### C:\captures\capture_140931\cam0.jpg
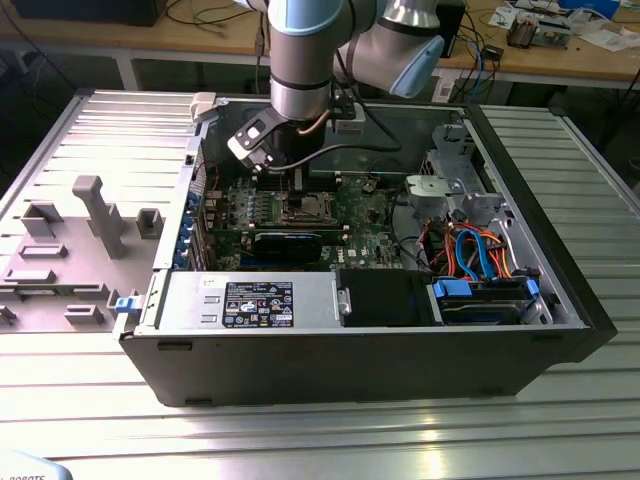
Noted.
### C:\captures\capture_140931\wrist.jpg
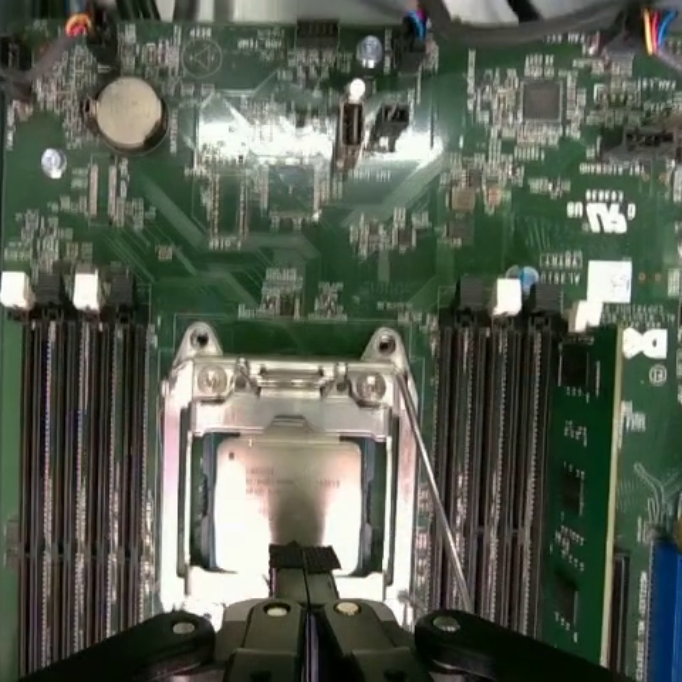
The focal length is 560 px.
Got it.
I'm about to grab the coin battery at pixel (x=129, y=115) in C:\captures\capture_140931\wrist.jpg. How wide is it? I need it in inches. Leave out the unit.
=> 0.9
